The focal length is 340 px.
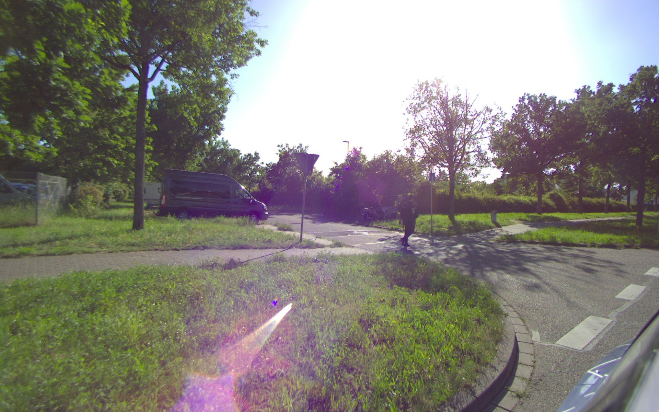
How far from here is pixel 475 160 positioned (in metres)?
22.9

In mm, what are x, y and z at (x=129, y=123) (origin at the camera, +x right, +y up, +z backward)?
(-11126, 4304, -19403)

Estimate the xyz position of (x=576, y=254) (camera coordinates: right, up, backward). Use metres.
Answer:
(7.34, -1.48, -9.96)

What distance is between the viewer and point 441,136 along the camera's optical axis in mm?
20077

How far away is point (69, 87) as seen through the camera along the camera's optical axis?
156 inches

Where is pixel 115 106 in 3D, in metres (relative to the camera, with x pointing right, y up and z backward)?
(-2.71, 1.19, -4.41)

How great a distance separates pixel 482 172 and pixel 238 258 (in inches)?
814

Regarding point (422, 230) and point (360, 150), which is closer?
point (422, 230)

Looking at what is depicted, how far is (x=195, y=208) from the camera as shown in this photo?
1789 centimetres

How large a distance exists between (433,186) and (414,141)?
14.2 metres

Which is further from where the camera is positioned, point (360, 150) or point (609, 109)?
point (360, 150)

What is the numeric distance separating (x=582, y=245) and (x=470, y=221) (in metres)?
6.87

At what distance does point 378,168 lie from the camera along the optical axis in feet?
105

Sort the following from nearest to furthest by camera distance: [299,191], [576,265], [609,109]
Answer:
[576,265]
[609,109]
[299,191]

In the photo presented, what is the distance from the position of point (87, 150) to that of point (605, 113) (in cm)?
3009

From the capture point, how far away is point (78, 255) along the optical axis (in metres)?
6.55

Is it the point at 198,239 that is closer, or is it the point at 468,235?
the point at 198,239

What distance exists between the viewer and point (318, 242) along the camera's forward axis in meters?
10.9

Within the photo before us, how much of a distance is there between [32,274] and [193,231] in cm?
560

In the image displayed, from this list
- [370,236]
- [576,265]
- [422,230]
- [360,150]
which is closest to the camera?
[576,265]

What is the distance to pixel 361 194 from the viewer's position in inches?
1186

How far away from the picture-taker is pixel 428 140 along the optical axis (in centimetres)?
2259

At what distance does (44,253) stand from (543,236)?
15.9 m
